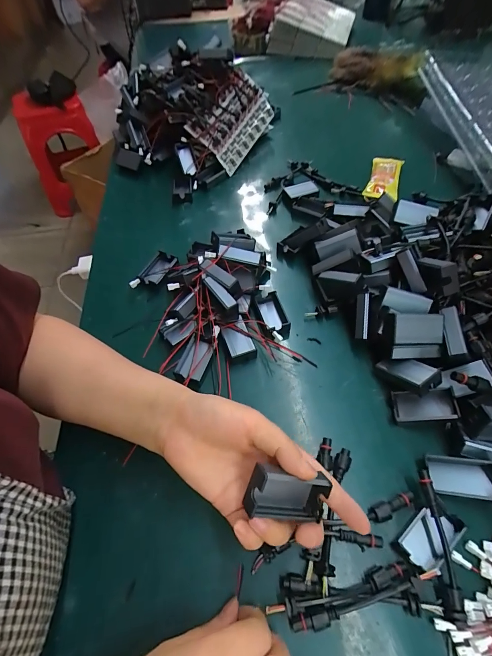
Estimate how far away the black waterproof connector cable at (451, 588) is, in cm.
24.3
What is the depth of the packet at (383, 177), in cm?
52.5
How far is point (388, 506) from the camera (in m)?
0.258
